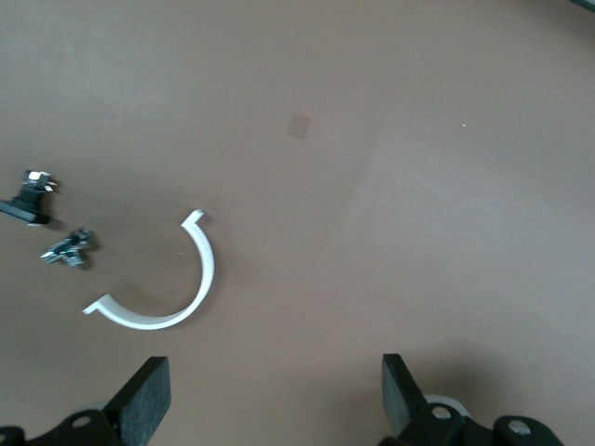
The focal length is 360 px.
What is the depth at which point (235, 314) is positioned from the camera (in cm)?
48.4

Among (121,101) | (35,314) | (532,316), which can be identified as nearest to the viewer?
(121,101)

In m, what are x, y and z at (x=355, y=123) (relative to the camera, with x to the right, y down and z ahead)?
(0.070, -0.133, 0.459)

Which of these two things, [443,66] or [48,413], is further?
[48,413]

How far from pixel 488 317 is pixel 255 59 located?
1.524 feet

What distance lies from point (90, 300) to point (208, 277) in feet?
0.534

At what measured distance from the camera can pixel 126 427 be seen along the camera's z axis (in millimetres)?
115

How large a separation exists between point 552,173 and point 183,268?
507mm

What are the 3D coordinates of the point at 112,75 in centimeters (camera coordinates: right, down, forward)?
(-23.0, -18.6, 43.9)

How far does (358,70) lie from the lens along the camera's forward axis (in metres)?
0.451

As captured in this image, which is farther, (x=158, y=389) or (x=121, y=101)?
(x=121, y=101)

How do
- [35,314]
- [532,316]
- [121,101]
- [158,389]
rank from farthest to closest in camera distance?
[532,316]
[35,314]
[121,101]
[158,389]

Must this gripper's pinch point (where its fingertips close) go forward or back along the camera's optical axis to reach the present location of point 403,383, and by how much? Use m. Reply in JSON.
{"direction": "back", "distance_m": 0.041}

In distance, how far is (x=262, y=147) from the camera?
0.458 meters

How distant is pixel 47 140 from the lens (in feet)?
1.462

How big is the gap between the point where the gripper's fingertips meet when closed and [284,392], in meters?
0.377

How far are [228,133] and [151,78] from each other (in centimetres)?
11.4

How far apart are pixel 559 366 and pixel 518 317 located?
3.93 inches

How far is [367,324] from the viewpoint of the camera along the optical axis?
49.4cm

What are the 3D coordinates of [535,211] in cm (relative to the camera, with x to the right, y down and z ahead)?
(31.9, -2.1, 48.3)

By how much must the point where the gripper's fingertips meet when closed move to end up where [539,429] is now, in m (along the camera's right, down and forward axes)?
(0.073, -0.009, -0.071)

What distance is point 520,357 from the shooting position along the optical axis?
509mm

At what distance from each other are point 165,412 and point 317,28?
44.4 centimetres

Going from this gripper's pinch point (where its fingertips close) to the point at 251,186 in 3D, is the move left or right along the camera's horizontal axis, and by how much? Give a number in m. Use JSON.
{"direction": "left", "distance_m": 0.052}

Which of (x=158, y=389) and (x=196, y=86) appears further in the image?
(x=196, y=86)

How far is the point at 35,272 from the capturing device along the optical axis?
465mm

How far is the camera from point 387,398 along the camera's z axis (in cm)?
13.9
